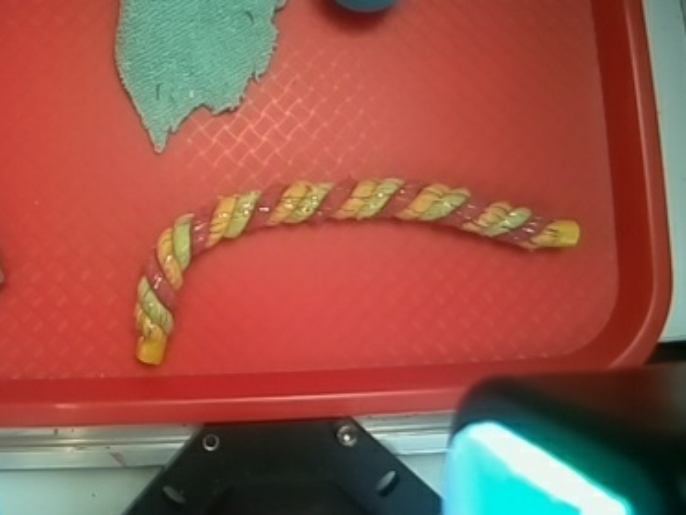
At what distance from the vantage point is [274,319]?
280mm

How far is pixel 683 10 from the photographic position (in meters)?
0.334

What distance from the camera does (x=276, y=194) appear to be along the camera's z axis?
279 mm

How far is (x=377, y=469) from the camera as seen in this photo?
26.4 centimetres

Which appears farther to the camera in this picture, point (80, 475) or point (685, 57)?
point (685, 57)

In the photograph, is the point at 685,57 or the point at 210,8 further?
the point at 685,57

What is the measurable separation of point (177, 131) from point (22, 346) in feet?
0.403

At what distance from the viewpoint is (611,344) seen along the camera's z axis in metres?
0.307

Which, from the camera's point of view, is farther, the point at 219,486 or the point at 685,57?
the point at 685,57

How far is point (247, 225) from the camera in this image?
274 millimetres

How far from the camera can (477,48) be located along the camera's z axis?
0.309 metres

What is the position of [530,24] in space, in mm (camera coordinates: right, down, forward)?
(95, -117, 315)

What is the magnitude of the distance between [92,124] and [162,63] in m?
0.044

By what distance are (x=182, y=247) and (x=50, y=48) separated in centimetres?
11.8

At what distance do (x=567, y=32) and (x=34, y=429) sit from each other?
321mm

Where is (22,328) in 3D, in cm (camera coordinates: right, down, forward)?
(-14.4, 3.3, 25.8)

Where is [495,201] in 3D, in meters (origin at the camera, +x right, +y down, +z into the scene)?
(0.073, -0.027, 0.306)

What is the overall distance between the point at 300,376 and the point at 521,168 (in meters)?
0.146

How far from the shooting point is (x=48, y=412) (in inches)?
9.80

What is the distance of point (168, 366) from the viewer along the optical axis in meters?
0.269

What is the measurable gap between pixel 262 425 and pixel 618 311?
0.587ft
